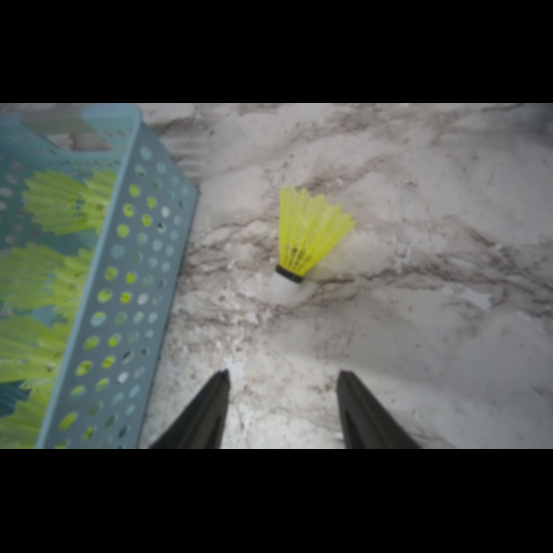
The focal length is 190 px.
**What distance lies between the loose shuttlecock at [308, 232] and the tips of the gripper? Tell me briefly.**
Something like 9.1 cm.

